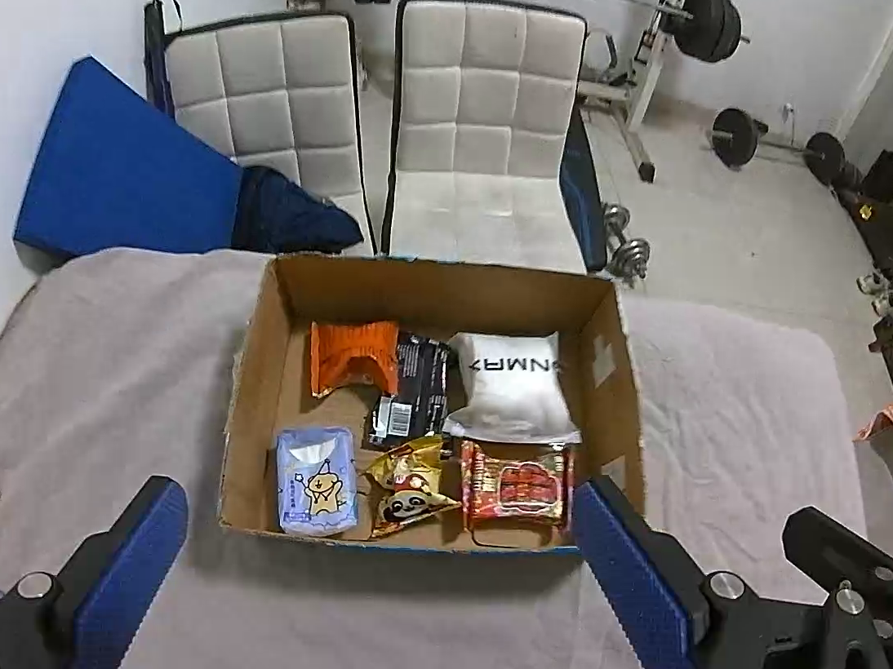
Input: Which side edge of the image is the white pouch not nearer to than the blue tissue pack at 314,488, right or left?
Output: left
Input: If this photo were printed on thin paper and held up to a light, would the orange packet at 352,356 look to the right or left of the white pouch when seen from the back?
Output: right
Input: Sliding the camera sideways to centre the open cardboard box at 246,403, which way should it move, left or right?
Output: left
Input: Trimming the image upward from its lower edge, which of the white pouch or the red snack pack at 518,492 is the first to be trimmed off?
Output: the red snack pack
